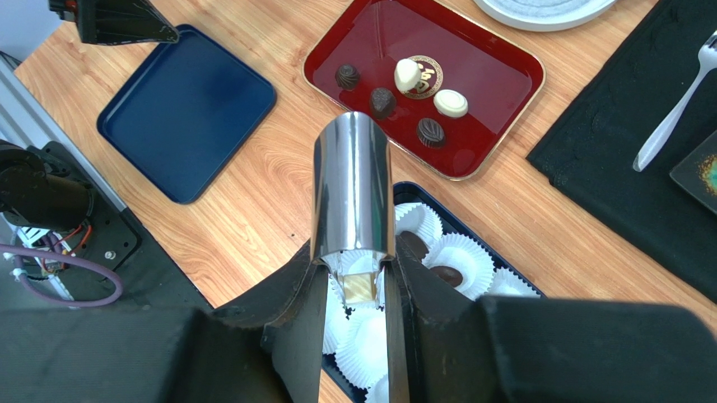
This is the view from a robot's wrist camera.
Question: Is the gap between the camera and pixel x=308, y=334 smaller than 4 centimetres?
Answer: no

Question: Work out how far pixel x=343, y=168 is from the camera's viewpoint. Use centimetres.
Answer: about 12.2 centimetres

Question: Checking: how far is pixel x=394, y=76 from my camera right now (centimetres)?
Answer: about 42.5 centimetres

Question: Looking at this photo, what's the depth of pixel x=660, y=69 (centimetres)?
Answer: about 37.3 centimetres

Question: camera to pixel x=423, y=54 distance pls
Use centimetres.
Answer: about 42.4 centimetres

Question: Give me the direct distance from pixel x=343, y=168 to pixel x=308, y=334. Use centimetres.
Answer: about 5.5 centimetres

